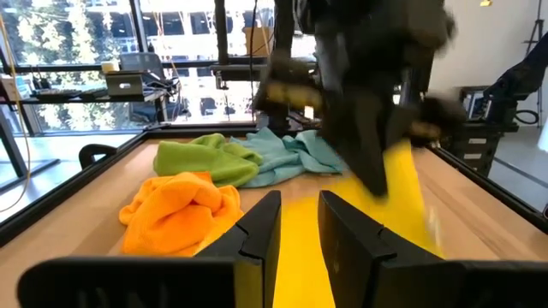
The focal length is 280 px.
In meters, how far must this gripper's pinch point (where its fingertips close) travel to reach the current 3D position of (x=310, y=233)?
0.279

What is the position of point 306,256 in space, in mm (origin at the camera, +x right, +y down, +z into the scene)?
(37, 119, 332)

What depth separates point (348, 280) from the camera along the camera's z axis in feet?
0.236

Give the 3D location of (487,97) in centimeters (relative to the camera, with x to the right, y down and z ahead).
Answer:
(60.1, -17.0, 78.0)

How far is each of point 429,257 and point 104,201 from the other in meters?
0.519

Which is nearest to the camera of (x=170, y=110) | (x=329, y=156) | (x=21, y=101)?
(x=329, y=156)

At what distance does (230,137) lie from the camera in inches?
28.57

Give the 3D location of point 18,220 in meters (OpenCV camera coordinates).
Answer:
(-0.367, 0.090, 0.391)

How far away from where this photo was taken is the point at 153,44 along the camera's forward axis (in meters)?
3.139

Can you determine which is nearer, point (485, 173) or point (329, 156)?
point (329, 156)

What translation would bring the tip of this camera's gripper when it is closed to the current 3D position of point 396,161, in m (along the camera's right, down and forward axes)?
(0.079, -0.016, 0.097)

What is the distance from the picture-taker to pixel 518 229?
14.63 inches

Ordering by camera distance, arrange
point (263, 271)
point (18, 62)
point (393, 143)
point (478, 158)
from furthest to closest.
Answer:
1. point (18, 62)
2. point (478, 158)
3. point (393, 143)
4. point (263, 271)

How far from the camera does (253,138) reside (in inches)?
27.71

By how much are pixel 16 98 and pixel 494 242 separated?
2.600 meters

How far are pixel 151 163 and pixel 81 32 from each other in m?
3.426

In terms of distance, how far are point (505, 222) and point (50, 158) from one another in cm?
371.7

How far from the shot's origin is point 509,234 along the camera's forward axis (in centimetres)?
36.0

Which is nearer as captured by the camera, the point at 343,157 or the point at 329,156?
the point at 343,157

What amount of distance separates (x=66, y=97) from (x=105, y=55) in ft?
5.060

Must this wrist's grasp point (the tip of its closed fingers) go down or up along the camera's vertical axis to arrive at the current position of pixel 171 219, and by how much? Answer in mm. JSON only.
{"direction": "down", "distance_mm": 56}

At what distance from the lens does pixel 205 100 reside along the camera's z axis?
3.263m

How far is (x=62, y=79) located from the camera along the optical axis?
3.209m

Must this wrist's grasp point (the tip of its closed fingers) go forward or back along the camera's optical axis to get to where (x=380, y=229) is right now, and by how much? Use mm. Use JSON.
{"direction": "back", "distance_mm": 37}

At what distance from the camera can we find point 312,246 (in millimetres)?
347

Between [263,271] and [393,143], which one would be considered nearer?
[263,271]

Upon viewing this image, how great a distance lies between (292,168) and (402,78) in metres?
0.332
